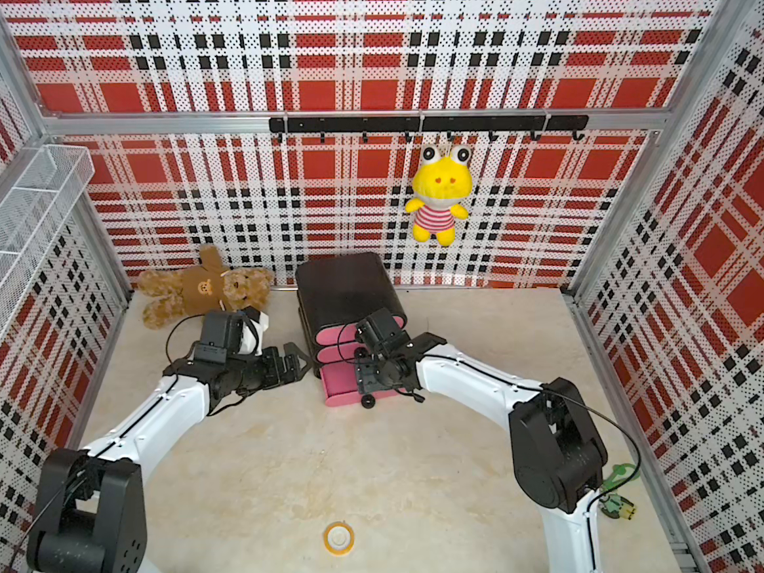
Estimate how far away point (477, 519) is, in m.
0.875
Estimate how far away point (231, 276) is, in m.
1.143
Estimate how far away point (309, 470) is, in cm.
93.5
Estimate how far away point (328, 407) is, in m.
1.016
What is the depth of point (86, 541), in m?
0.457
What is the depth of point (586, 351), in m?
1.129
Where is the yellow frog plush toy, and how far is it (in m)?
(441, 178), 0.930 m
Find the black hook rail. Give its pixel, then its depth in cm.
(365, 129), 90.0 cm
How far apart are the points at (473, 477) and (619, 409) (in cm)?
38.1
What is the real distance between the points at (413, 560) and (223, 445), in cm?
42.8
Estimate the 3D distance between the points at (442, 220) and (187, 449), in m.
0.713
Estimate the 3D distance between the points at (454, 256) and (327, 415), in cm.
54.8
